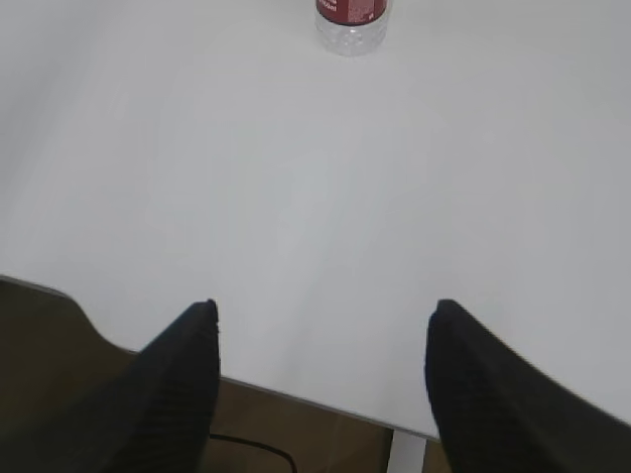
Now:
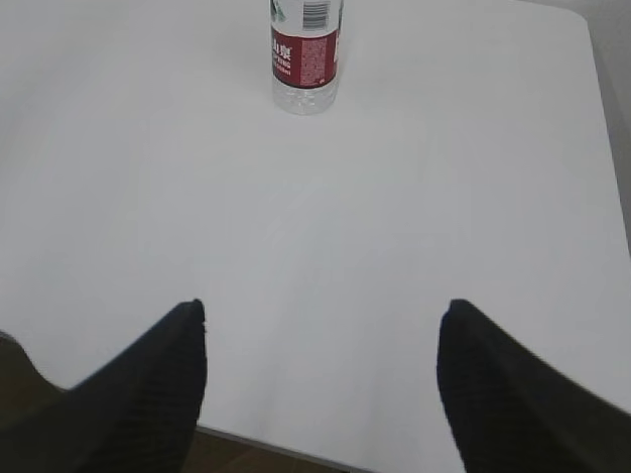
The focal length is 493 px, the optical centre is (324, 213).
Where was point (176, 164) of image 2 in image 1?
[219, 115]
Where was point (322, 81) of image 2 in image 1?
[371, 16]
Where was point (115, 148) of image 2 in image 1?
[156, 99]
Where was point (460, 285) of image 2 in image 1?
[522, 242]
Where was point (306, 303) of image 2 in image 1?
[357, 261]
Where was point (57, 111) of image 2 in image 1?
[96, 60]
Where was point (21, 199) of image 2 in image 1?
[67, 155]
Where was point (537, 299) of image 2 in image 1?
[609, 256]
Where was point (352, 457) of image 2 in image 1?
[407, 420]
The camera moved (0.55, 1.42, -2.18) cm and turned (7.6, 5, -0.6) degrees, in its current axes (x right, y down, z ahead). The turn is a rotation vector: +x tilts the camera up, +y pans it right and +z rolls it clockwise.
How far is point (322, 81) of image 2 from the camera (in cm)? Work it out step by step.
Same point in image 1: (371, 16)
Lens distortion: small
Corrected for the turn = (371, 16) rotated by (-7.6, -5, 0.6) degrees = (328, 89)
Shift in y = 89 - 81 = 8 px, too small to triangulate
Depth by eye ≈ 45.9 cm
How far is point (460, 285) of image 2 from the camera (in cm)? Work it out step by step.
Same point in image 1: (522, 242)
Lens distortion: small
Corrected for the turn = (522, 242) rotated by (-7.6, -5, 0.6) degrees = (476, 308)
Shift in y = 308 - 285 = 23 px
Pixels from centre = 308 - 213 = 95 px
Depth = (focal length · move down - pixels from centre · move ahead) / shift = (493 · 1.42 - 95 · (-2.18)) / 23 = (700.06 - (-207.1)) / 23 = 907.16 / 23 = 39.4 cm
